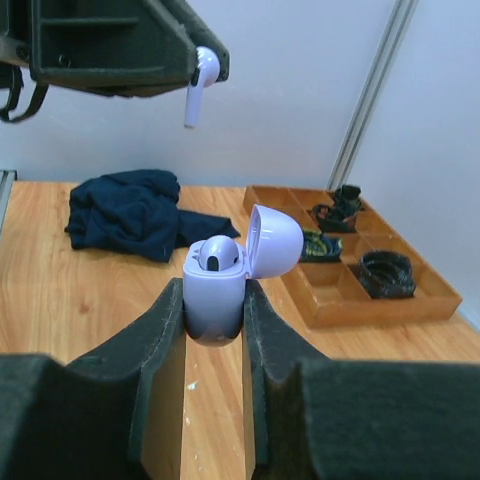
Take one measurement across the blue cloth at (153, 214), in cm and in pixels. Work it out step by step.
Real size ≈ 28.9 cm
Endpoints: (69, 202), (233, 227)
Size in pixels = √((233 − 69)² + (227 − 202)²) = 166 px
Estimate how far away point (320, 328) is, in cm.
55.7
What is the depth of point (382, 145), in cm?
85.9
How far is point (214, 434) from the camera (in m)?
0.397
